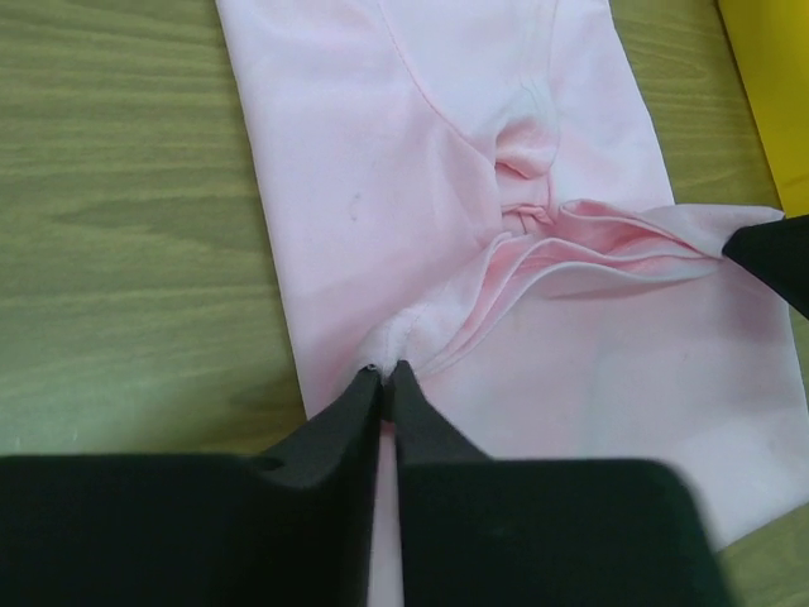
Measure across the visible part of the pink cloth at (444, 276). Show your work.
Physical size ≈ 19.5 cm
Opposite edges: (283, 299), (727, 237)
Size in pixels = √((727 - 283)² + (299 - 237)²) = 448 px
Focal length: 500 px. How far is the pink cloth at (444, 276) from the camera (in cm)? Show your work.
Depth = focal length · physical size / size in pixels = 500 · 19.5 / 448 = 21.8 cm
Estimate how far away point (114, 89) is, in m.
0.186
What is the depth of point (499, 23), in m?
0.257
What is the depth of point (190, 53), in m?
0.201
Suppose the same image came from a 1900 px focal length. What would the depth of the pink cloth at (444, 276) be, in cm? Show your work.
Depth = focal length · physical size / size in pixels = 1900 · 19.5 / 448 = 82.7 cm
